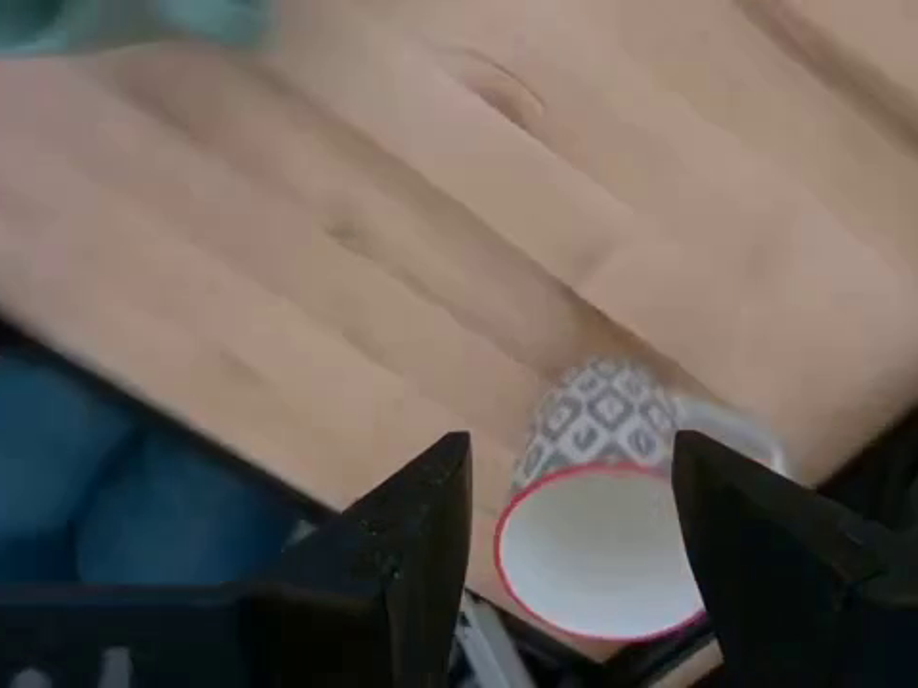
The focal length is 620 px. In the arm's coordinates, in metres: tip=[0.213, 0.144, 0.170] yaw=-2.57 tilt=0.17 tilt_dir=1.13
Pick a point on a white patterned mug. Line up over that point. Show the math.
White patterned mug: at (591, 557)
Spot straight below the gripper: (607, 210)
Offset right in the picture: about 0.003 m
Offset up in the picture: about -0.096 m
Picture right, in the arm's axes = (cos(yaw), sin(yaw)) = (cos(-2.57), sin(-2.57)) = (-0.841, -0.541)
Picture up, in the arm's axes = (-sin(yaw), cos(yaw)) = (0.541, -0.841)
Move = offset right * picture right + offset up * picture up = 0.003 * (-0.841, -0.541) + (-0.096) * (0.541, -0.841) = (-0.054, 0.079) m
Target = tip + move = (0.213, 0.144) + (-0.054, 0.079) = (0.159, 0.223) m
Length of the move = sqrt((-0.054)^2 + 0.079^2) = 0.096 m
Lined up to begin with (within 0.02 m)? 0.096 >= 0.02, so no
